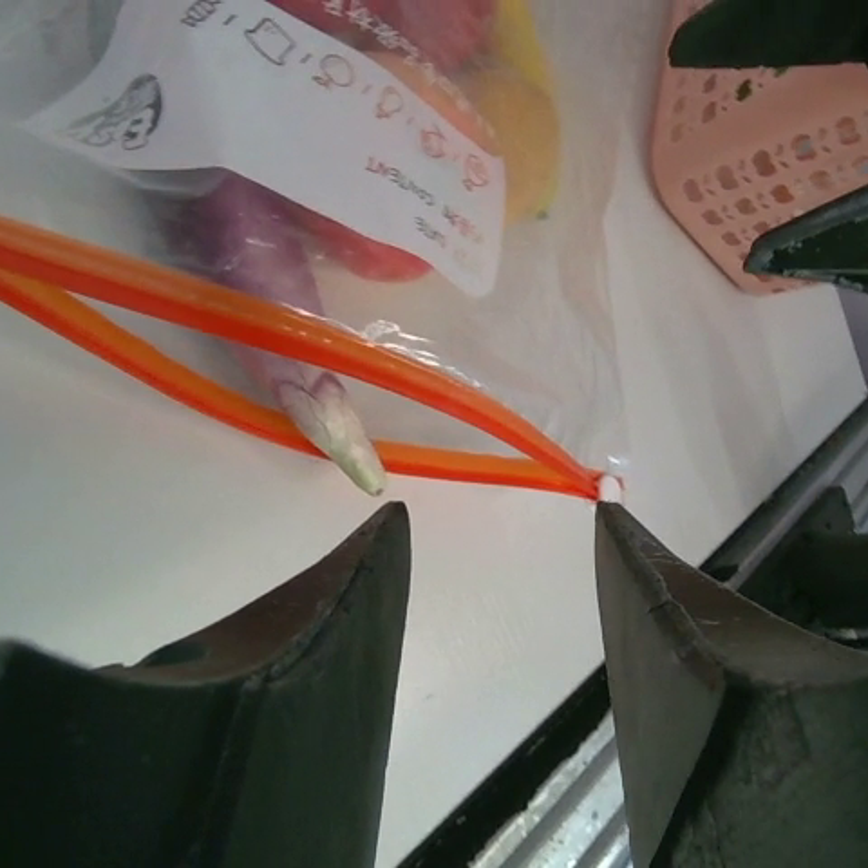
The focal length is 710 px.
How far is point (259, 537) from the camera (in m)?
0.229
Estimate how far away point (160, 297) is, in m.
0.163
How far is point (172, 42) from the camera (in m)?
0.162
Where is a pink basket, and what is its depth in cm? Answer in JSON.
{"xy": [753, 145], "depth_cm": 38.3}
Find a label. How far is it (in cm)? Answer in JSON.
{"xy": [230, 85], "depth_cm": 16.7}
